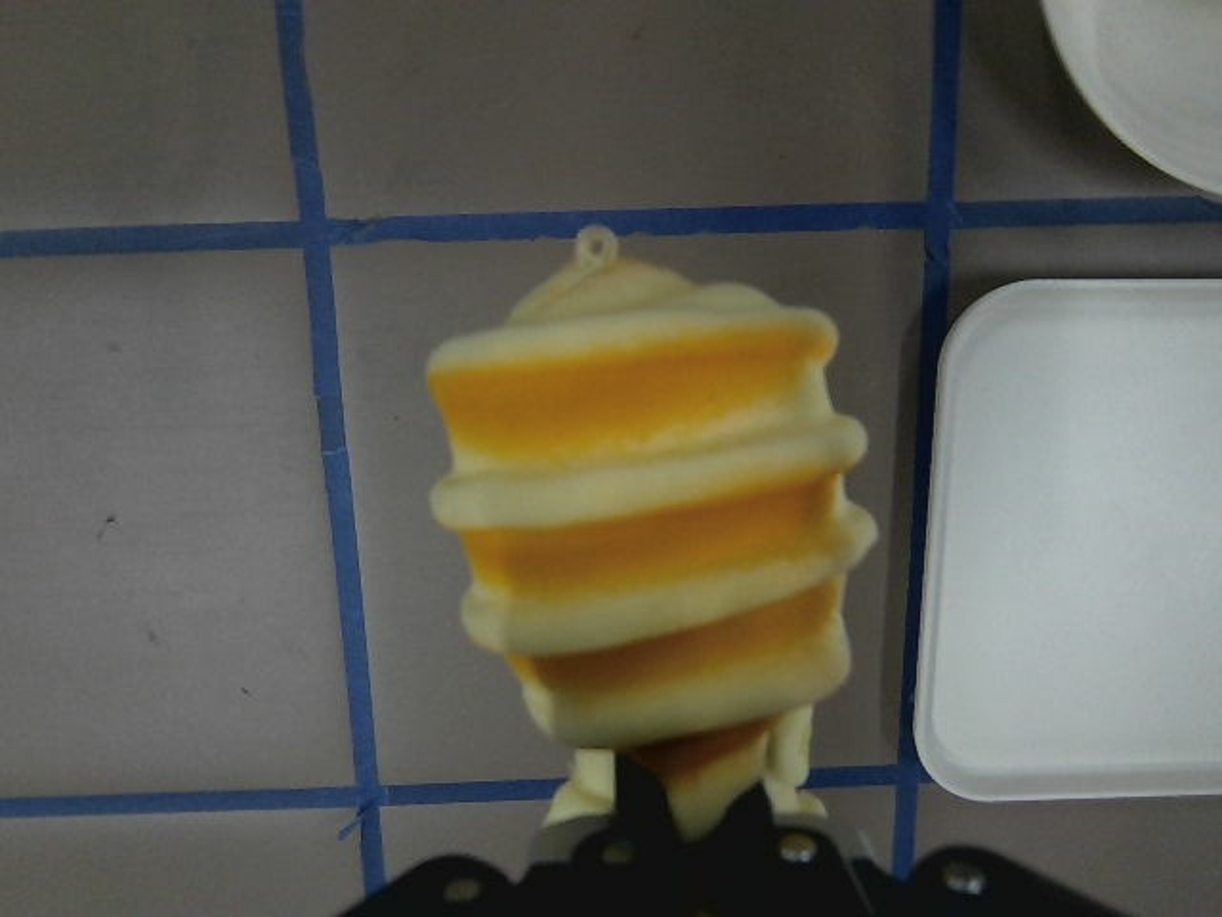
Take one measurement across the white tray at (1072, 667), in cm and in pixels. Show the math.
Physical size ≈ 22.5 cm
Edges: (1068, 281), (1068, 795)
Apparent size = 795 - 281 = 514 px
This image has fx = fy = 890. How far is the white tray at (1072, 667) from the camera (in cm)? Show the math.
Depth = focal length × physical size / apparent size = 890 × 22.5 / 514 = 39.0 cm
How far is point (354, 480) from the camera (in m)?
0.359
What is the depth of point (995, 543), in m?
0.370
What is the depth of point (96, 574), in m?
0.365
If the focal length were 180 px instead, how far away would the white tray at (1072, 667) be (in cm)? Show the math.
Depth = focal length × physical size / apparent size = 180 × 22.5 / 514 = 7.9 cm
